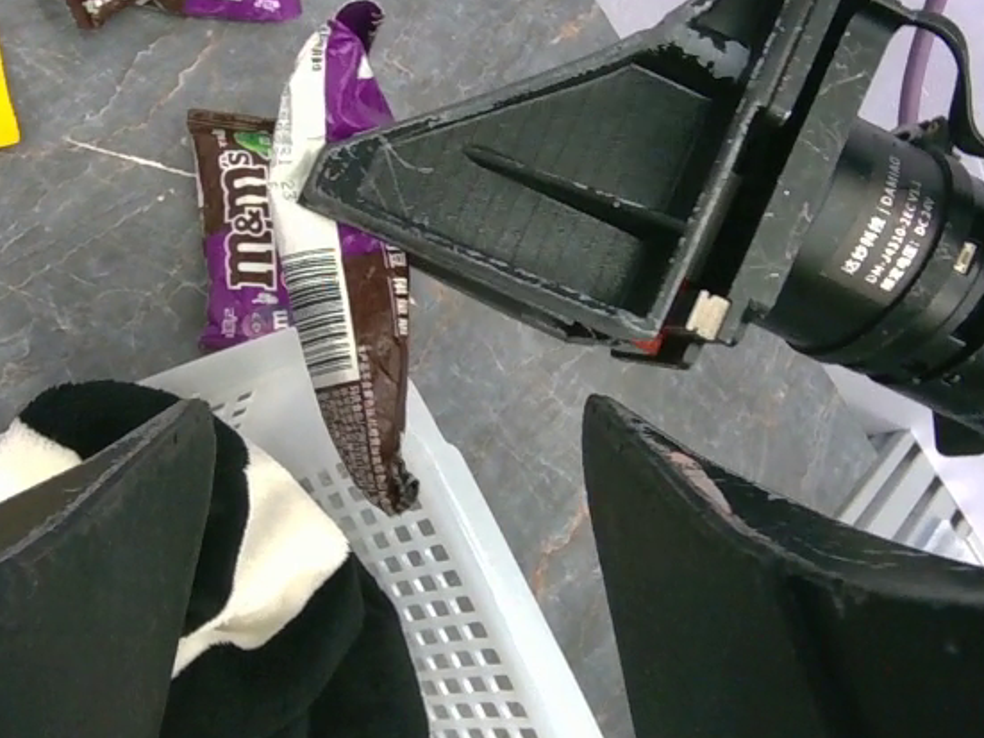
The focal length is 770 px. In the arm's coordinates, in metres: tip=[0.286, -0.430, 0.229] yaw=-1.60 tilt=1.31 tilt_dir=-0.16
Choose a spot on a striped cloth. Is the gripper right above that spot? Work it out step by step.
Striped cloth: pixel (227, 554)
Going straight down, the gripper lands at: (345, 446)
Error right in the picture ~ -0.004 m
Error up in the picture ~ -0.015 m
Picture right, in the arm's axes = (cos(yaw), sin(yaw)) = (cos(-1.60), sin(-1.60)) = (-0.029, -1.000)
Picture up, in the arm's axes = (-sin(yaw), cos(yaw)) = (1.000, -0.029)
Move = error right * picture right + error up * picture up = -0.004 * (-0.029, -1.000) + (-0.015) * (1.000, -0.029) = (-0.015, 0.004) m
Target = tip + move = (0.286, -0.430) + (-0.015, 0.004) = (0.271, -0.426) m
Length of the move = sqrt((-0.015)**2 + 0.004**2) = 0.016 m
Lined up (within 0.02 m)? 0.016 < 0.02, so yes
